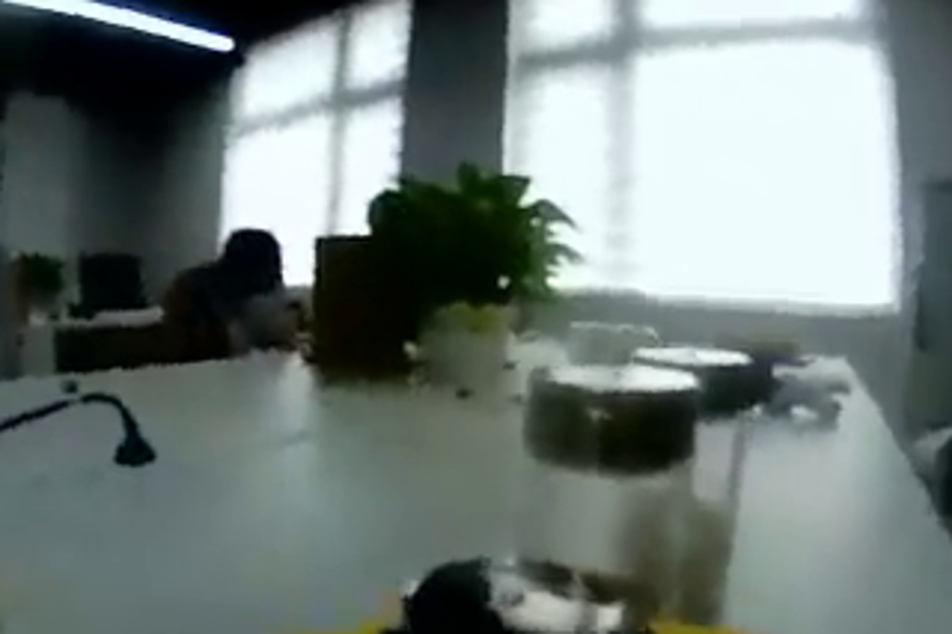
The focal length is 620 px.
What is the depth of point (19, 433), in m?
0.489
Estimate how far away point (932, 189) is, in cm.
171.4
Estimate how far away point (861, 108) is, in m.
2.085
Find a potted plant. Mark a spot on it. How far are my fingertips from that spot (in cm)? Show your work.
Where the fingertips would meet: pixel (507, 598), depth ~ 12.4 cm
Potted plant: pixel (474, 251), depth ~ 102.6 cm
Ahead = object depth - fingertip depth = 102.6 - 12.4 = 90.2 cm
Right of the fingertips ~ -7.3 cm
Down from the fingertips ~ -22.7 cm
Total distance = sqrt(ahead**2 + right**2 + down**2) = sqrt(90.2**2 + (-7.3)**2 + (-22.7)**2) = 93.3 cm
